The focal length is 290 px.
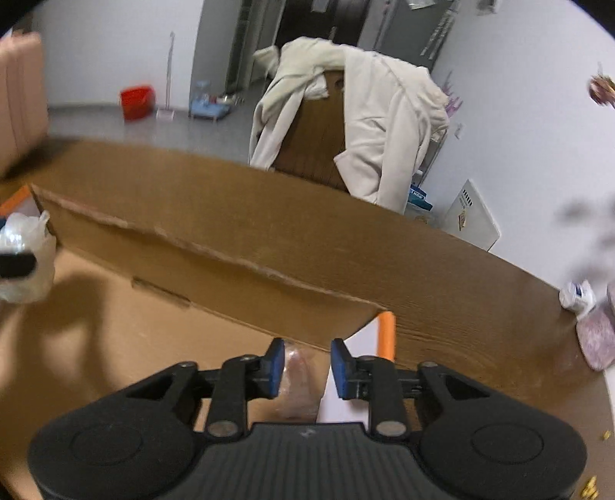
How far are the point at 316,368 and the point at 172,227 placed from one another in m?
0.20

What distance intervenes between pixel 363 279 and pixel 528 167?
0.88m

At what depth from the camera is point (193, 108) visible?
213.6 cm

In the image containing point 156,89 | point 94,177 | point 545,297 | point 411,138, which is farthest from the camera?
point 156,89

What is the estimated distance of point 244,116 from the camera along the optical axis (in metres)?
2.45

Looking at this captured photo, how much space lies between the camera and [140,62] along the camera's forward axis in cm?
174.0

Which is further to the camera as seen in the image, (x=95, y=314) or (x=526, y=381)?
(x=526, y=381)

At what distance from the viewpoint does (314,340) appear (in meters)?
0.21

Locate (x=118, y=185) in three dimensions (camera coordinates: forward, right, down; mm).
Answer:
(292, -245, -118)

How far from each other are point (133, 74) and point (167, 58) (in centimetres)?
43.4

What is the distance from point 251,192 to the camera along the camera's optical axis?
1.105 feet

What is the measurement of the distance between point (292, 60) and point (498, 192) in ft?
2.80

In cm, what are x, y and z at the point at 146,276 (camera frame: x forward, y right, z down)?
(20.6, -13.2, -0.1)

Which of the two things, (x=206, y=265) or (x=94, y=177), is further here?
(x=94, y=177)

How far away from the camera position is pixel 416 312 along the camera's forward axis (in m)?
0.28

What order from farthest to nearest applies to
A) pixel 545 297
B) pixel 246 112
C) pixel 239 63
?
pixel 239 63 → pixel 246 112 → pixel 545 297

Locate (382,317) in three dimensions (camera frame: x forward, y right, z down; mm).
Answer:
(168, 44, 24)

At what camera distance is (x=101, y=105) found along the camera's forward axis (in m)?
2.10

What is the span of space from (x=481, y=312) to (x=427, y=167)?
5.460 ft

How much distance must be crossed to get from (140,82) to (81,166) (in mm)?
2674

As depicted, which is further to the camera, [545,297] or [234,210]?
[545,297]

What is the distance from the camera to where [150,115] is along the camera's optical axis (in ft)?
6.95

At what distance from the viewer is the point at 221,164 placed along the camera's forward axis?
363 mm
